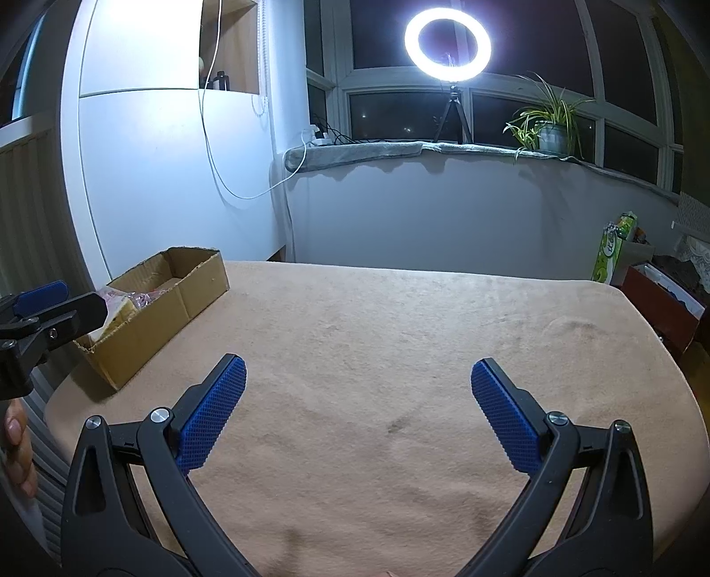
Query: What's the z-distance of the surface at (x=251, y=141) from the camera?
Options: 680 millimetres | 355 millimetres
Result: 680 millimetres
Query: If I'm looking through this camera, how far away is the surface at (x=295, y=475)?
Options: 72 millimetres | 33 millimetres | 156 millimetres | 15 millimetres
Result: 156 millimetres
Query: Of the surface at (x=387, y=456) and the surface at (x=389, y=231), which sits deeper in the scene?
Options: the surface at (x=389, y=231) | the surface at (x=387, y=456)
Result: the surface at (x=389, y=231)
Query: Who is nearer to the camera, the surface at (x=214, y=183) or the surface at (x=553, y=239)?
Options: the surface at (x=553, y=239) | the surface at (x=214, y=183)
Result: the surface at (x=214, y=183)
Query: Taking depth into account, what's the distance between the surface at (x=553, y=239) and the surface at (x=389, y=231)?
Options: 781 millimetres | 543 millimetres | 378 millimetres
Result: 543 millimetres
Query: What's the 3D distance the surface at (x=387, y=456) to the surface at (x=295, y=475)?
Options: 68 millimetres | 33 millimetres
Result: 68 millimetres
